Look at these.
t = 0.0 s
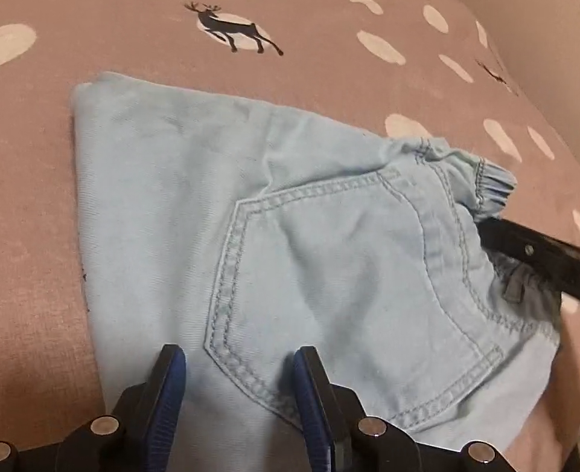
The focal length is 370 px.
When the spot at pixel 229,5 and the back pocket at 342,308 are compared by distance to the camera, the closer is the back pocket at 342,308.
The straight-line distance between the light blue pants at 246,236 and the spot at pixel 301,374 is 0.054 meters.
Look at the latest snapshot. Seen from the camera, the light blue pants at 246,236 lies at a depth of 0.133 meters.
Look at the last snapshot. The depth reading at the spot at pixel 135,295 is 0.115 meters.
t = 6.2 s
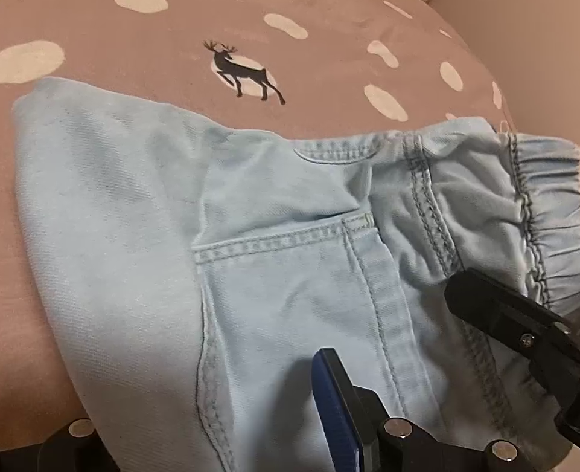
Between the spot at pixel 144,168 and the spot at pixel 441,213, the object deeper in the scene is the spot at pixel 441,213.
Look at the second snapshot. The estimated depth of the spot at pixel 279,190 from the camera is 0.142 meters.
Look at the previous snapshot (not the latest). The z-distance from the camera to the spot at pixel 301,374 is 0.102 meters.
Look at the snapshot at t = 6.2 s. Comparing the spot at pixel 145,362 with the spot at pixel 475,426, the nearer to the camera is the spot at pixel 145,362.
